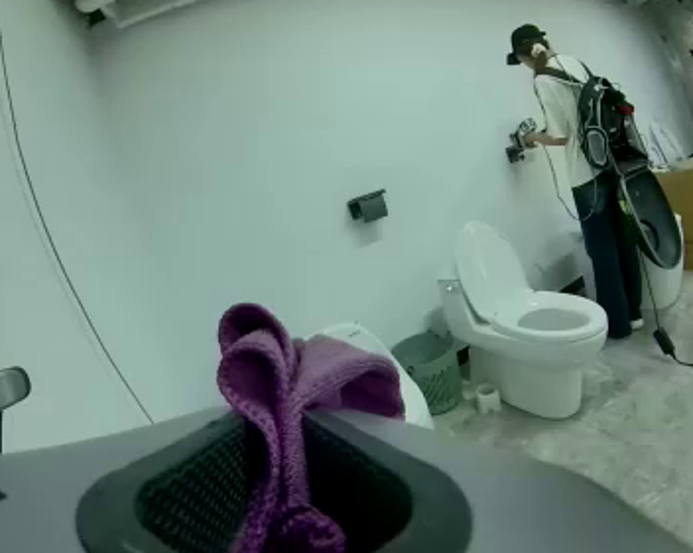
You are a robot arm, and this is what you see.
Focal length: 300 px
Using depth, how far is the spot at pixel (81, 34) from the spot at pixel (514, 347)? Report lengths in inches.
102.6

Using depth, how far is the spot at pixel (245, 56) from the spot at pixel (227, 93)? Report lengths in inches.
10.1

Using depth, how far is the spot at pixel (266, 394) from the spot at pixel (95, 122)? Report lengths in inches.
62.7

